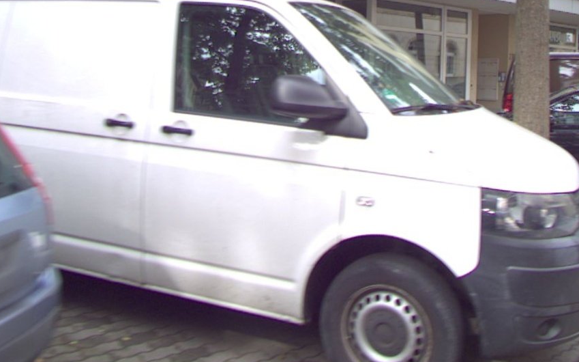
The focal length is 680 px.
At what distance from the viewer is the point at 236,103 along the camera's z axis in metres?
3.68

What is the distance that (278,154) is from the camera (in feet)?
10.9

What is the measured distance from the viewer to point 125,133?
368cm

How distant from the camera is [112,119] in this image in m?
3.67

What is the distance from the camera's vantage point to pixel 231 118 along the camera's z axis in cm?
344

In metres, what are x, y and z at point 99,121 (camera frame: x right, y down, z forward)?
(-1.06, -0.32, 3.74)

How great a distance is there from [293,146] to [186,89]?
2.44 ft

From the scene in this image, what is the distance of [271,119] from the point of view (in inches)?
132

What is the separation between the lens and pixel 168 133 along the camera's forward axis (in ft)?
11.7

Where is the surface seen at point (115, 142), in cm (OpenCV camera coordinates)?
(-96, -21, 371)

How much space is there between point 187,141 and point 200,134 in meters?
0.08

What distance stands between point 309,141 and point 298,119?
0.38ft

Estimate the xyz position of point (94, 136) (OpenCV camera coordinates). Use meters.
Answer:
(-1.10, -0.24, 3.76)

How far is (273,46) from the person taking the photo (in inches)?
188

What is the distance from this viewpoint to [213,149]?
3474mm

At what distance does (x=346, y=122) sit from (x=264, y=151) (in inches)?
17.5

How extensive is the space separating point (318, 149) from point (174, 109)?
85 cm
